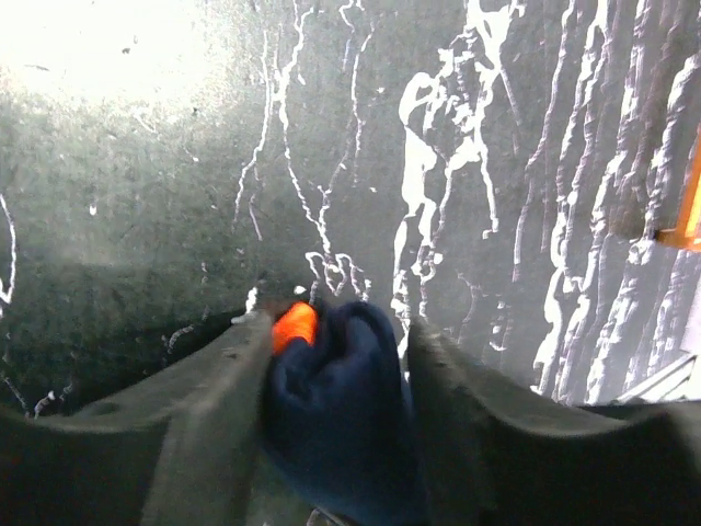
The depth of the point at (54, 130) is 10.2 cm.
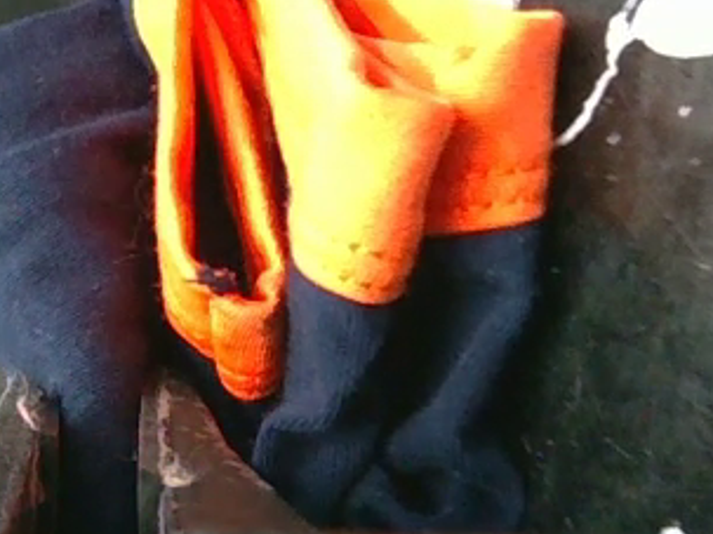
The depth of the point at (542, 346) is 9.8 cm.
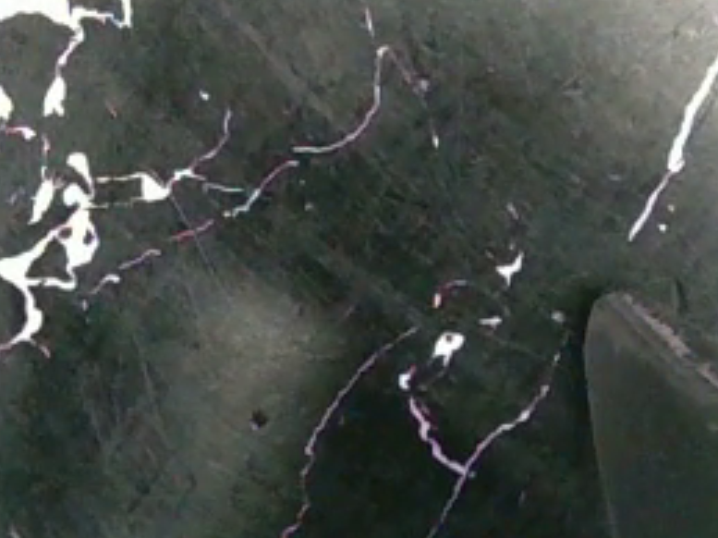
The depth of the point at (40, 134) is 16.3 cm.
